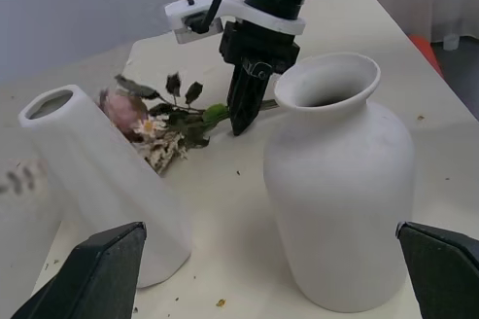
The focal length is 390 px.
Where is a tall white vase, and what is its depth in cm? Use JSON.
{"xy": [112, 190], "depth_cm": 24.4}
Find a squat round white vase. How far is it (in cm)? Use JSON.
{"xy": [338, 159], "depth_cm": 17.0}
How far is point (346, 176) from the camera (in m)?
0.171
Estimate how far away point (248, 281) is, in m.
0.270
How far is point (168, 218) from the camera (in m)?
0.281
